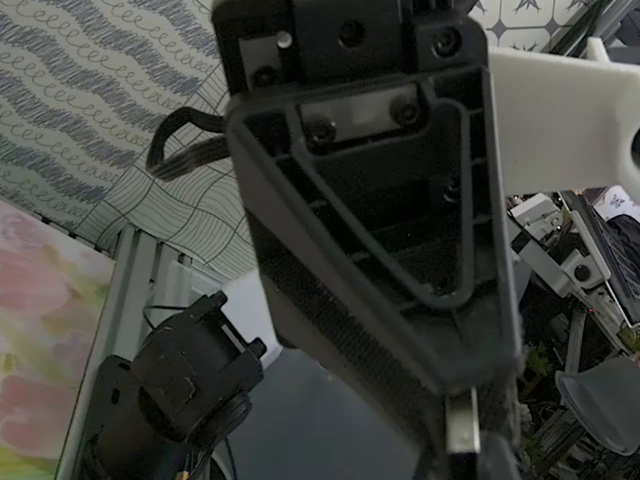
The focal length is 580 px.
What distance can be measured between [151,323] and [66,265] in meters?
0.099

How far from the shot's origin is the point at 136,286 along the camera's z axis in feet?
2.384

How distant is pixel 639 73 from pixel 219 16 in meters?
0.111

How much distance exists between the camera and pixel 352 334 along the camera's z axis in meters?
0.132

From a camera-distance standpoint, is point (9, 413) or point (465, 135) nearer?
point (465, 135)

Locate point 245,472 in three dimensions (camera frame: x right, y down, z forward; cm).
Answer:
(-6.0, 20.3, 63.5)

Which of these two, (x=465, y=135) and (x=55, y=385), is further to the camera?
(x=55, y=385)

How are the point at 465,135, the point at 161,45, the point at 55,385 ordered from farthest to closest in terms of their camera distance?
the point at 161,45 → the point at 55,385 → the point at 465,135

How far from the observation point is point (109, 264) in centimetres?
72.1

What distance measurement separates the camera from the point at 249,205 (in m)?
0.135

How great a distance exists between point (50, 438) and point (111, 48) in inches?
14.44

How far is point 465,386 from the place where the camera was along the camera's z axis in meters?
0.092

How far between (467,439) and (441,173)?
0.202 feet

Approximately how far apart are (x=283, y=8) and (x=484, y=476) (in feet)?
0.343

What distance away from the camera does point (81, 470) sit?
1.695ft

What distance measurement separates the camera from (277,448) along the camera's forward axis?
0.684 metres

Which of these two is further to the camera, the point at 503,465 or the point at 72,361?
the point at 72,361

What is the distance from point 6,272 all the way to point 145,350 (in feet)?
0.721

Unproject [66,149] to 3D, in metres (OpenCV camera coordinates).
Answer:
(-0.274, -0.102, 0.740)

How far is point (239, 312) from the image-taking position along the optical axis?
0.483 m

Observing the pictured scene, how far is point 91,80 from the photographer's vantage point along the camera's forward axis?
0.701m

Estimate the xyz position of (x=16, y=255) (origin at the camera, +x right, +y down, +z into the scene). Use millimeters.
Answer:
(-271, 5, 642)

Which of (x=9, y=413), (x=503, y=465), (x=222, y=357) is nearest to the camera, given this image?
(x=503, y=465)
